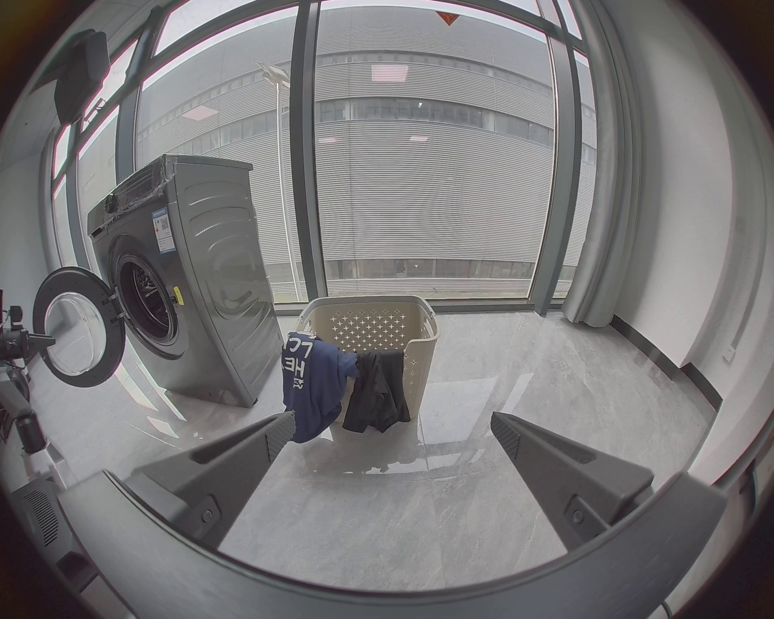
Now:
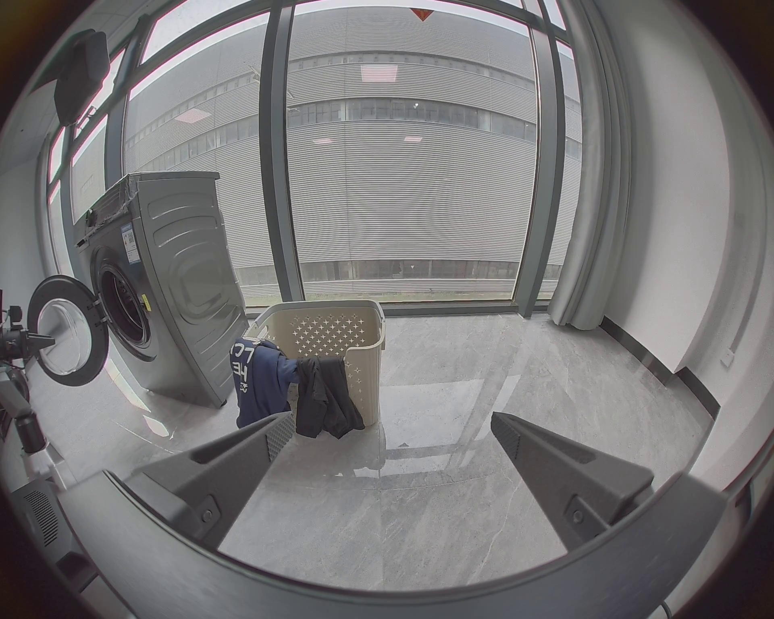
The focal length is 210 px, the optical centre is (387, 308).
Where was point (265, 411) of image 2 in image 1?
[317, 406]
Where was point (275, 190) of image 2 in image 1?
[305, 186]
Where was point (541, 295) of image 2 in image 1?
[556, 294]
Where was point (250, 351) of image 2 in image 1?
[308, 345]
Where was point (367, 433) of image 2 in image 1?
[410, 426]
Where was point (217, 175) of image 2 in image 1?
[250, 166]
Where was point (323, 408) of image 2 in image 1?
[380, 401]
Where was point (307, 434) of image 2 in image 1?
[355, 428]
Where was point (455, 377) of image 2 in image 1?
[484, 371]
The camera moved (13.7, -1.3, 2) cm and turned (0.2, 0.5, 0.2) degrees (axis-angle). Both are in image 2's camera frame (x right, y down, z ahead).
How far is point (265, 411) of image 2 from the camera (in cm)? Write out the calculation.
Match in image 1: (317, 406)
Lens distortion: too large to triangulate
Estimated depth ≈ 46.1 cm
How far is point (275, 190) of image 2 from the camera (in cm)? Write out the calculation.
Match in image 1: (305, 186)
Lens distortion: too large to triangulate
Estimated depth ≈ 84.7 cm
